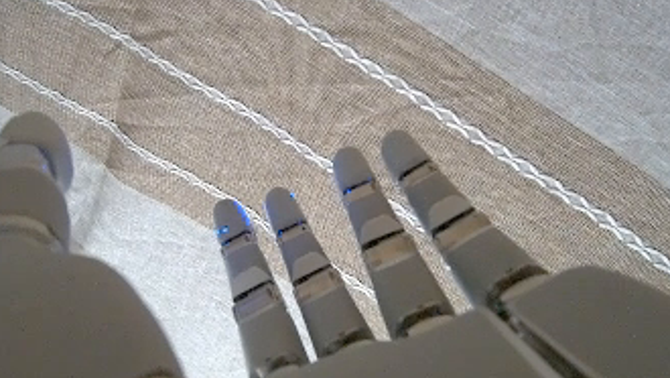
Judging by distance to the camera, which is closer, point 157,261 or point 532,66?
point 532,66

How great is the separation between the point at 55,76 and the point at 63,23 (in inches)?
2.59

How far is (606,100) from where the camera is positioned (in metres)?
0.449

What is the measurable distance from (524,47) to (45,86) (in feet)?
1.862

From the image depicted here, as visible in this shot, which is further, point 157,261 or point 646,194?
point 157,261

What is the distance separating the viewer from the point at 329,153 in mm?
516

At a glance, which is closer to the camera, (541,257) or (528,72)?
(528,72)

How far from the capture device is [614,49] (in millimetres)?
435

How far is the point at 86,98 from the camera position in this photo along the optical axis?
1.854ft

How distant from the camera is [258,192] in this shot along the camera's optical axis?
553 mm

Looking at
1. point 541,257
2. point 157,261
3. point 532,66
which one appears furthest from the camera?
point 157,261

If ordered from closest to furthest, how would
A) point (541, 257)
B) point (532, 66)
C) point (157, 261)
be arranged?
point (532, 66)
point (541, 257)
point (157, 261)

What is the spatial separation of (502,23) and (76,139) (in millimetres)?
530

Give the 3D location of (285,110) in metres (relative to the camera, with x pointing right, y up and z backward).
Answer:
(-0.058, 0.079, -0.512)

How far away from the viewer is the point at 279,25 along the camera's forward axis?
48.2 cm

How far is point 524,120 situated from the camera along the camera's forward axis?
46.7 centimetres

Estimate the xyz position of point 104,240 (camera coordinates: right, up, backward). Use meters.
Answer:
(-0.336, -0.069, -0.623)

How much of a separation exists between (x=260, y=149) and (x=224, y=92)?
72mm

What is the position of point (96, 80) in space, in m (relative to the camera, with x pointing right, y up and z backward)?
(-0.302, 0.125, -0.554)

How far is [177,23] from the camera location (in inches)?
19.77

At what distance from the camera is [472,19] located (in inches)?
17.65

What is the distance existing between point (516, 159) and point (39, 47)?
1.897ft

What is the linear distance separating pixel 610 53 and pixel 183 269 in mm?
536
